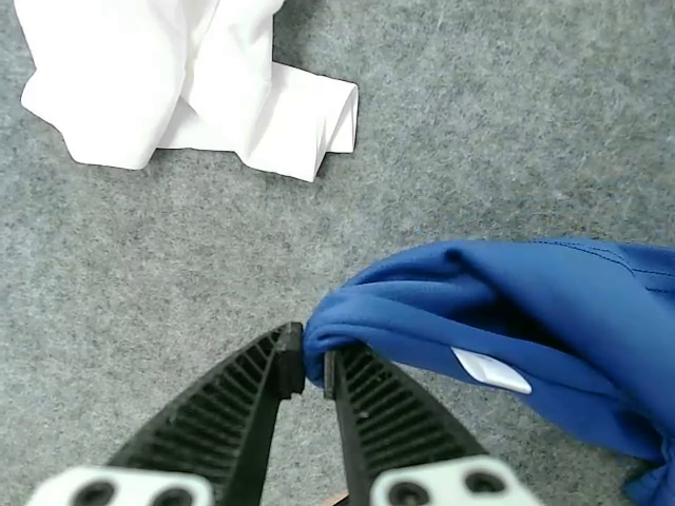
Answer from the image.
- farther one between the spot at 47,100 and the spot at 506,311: The spot at 47,100.
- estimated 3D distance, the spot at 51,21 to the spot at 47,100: 4 centimetres.
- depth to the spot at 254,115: 19 centimetres.
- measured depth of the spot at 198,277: 23 centimetres.
